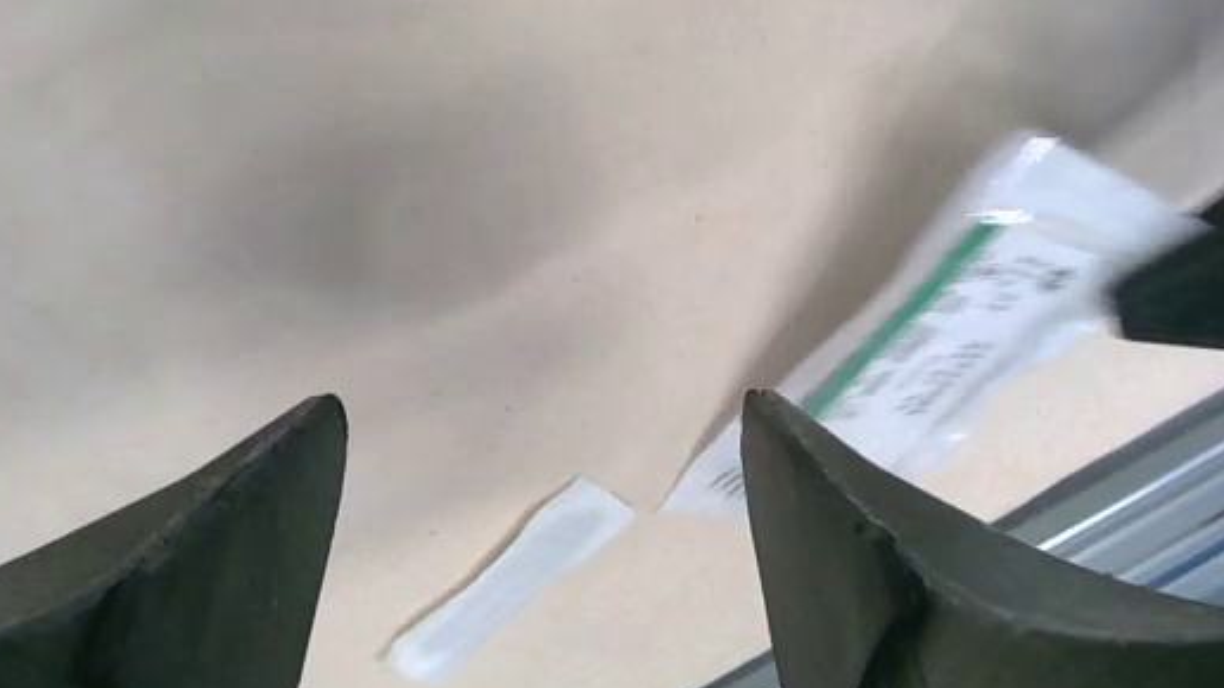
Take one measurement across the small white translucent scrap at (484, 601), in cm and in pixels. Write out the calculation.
Physical size ≈ 7.2 cm
Edges: (399, 673), (611, 494)
Apparent size = √((611 - 399)² + (673 - 494)²) = 277 px
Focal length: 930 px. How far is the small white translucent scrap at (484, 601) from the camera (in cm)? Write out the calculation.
Depth = focal length × physical size / apparent size = 930 × 7.2 / 277 = 24.2 cm
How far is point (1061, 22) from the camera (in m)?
0.20
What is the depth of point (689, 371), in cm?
21.1
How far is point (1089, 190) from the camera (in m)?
0.17
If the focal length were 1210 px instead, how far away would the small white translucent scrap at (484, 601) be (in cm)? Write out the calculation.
Depth = focal length × physical size / apparent size = 1210 × 7.2 / 277 = 31.5 cm
